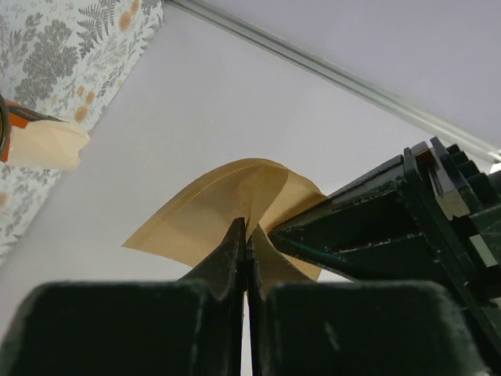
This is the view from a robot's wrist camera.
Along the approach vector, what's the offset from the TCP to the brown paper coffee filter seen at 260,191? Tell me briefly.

Roughly 1.3 cm.

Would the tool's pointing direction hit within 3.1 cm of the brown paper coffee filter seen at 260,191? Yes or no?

Yes

